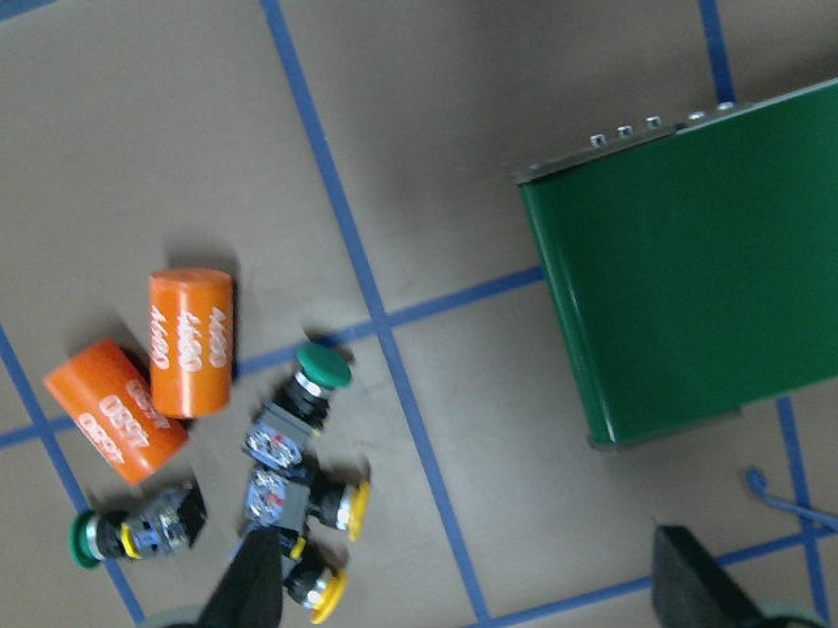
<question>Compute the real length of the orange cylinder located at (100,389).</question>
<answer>Around 3.3in</answer>
